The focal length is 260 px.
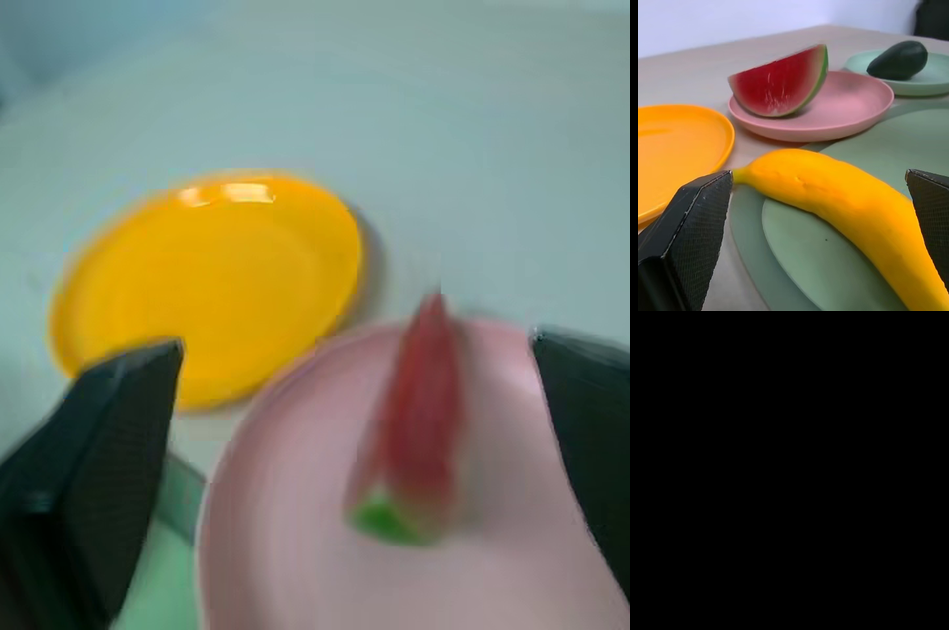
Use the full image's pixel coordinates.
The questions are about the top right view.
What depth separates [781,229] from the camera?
170 millimetres

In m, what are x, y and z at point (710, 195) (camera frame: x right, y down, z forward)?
(-0.026, 0.012, 0.079)

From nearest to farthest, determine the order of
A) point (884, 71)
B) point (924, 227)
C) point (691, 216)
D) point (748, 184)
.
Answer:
point (691, 216) → point (924, 227) → point (748, 184) → point (884, 71)

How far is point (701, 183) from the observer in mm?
79

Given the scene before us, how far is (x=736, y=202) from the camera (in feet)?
0.636

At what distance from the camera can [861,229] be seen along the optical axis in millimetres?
138

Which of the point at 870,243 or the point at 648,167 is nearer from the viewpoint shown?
the point at 870,243

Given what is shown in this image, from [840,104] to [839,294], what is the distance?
24.6cm

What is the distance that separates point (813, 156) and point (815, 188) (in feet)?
0.085

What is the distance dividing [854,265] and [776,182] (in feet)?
0.231

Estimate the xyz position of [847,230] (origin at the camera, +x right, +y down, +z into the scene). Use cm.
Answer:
(3.1, 4.3, 14.5)

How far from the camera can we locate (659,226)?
0.205 ft

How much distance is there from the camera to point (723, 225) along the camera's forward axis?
92 millimetres

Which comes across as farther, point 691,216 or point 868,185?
point 868,185

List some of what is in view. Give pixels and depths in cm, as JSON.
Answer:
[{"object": "dark green avocado", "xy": [899, 60], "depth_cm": 36.8}, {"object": "mint plate", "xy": [939, 74], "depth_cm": 39.9}]

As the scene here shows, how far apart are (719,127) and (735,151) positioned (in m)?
0.039

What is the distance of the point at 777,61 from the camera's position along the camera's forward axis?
28.6cm

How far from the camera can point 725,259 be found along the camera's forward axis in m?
0.155
